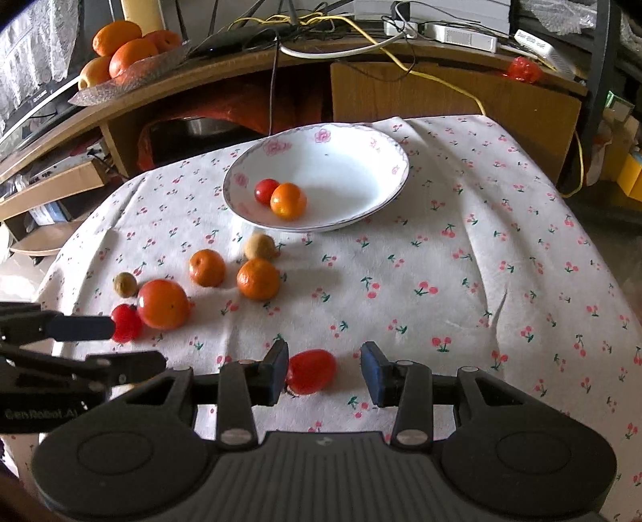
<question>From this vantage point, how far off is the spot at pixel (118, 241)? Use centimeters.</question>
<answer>30 centimeters</answer>
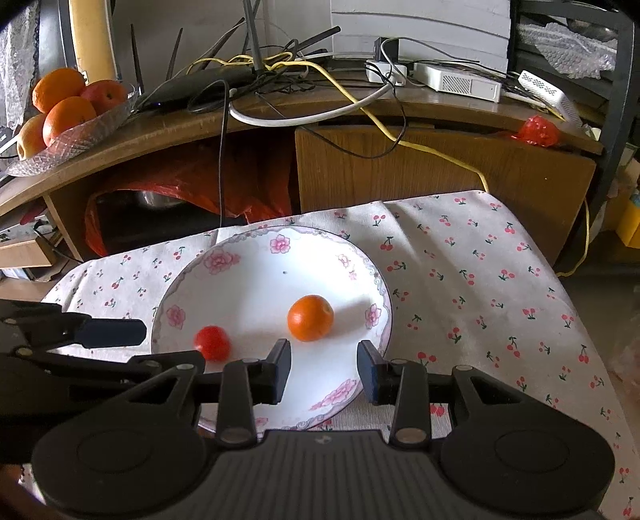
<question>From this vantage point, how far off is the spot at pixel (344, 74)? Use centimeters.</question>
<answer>43 centimeters</answer>
